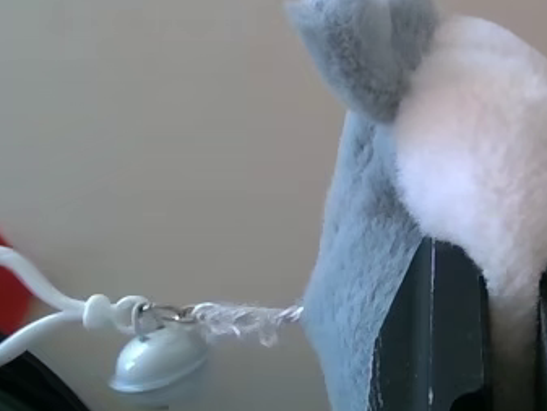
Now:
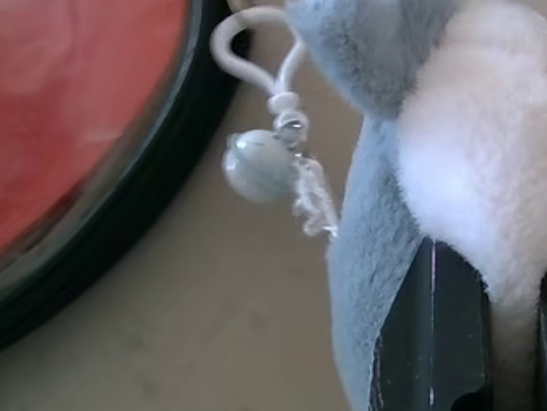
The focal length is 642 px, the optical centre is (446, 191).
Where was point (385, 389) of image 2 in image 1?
on the gripper
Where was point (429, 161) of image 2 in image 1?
moved
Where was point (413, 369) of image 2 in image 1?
on the gripper
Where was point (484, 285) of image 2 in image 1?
moved
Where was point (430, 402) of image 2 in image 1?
on the gripper
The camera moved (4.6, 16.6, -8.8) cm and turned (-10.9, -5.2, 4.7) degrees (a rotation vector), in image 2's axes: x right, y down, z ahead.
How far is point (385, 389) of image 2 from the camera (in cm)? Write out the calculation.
In image 1: it moves with the camera, so can't triangulate
Depth ~ 8.0 cm
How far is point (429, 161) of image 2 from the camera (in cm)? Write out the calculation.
In image 1: it moved, so can't triangulate
Depth ~ 10.3 cm
